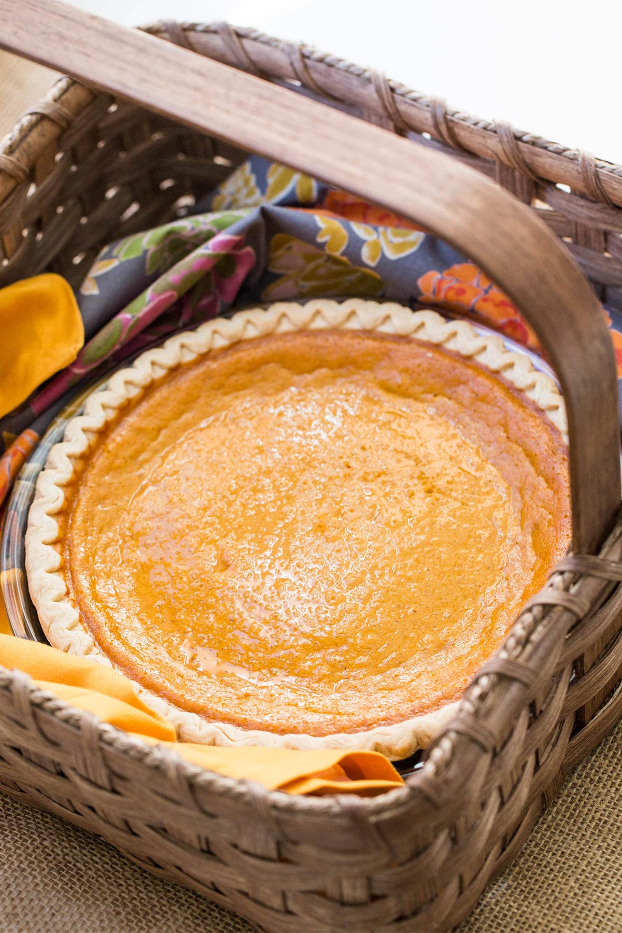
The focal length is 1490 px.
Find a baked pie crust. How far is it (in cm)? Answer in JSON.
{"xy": [321, 516], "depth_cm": 65.1}
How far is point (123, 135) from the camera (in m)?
0.760
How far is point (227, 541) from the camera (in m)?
0.645
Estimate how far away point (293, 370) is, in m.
0.710
